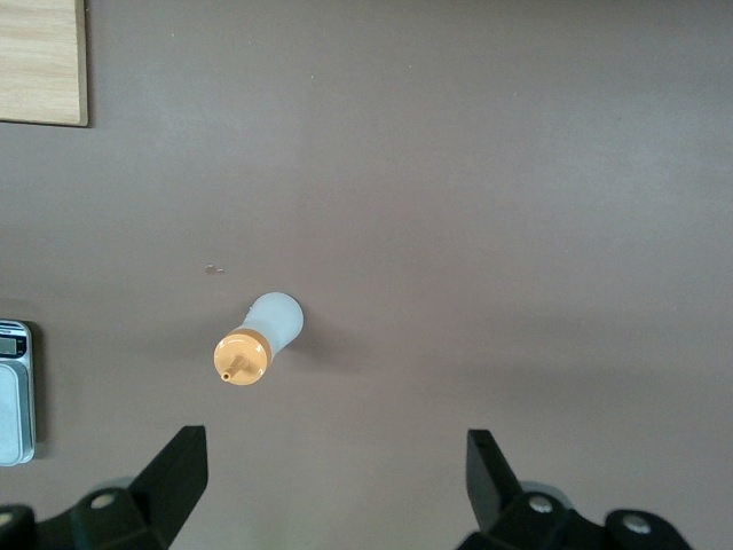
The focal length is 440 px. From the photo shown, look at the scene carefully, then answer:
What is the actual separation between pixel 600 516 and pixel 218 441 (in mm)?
556

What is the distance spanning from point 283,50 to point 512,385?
0.519m

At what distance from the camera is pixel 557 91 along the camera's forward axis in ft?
1.750

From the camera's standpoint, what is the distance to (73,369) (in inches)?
23.91

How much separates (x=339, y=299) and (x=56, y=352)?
0.398 metres

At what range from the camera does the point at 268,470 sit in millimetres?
628

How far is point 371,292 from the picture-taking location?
0.581 meters

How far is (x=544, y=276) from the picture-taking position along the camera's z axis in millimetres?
572

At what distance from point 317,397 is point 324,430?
0.165 ft

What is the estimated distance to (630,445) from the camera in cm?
61.0

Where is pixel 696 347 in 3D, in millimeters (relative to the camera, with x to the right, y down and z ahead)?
(436, 94, 584)

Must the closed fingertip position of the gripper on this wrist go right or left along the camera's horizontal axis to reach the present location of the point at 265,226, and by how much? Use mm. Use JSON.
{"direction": "left", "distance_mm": 123}

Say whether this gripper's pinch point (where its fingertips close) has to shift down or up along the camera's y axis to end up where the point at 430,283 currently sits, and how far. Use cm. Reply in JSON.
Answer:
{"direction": "up", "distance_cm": 5.1}

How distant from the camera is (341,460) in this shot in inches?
24.53

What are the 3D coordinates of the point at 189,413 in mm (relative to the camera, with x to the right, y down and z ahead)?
(-251, 190, 615)

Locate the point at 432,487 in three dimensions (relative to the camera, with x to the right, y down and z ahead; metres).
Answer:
(0.089, 0.300, 0.628)

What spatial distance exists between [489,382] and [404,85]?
1.307 feet

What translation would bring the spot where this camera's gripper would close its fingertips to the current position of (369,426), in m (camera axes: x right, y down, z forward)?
(0.011, 0.148, 0.449)

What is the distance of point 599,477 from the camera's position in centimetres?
61.9

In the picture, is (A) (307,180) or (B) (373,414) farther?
(B) (373,414)

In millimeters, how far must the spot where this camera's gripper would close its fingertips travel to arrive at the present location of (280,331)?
339

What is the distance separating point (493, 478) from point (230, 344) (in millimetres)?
355

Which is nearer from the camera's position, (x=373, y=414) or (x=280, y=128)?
(x=280, y=128)

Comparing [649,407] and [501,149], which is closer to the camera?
[501,149]

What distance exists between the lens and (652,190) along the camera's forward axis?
551 mm
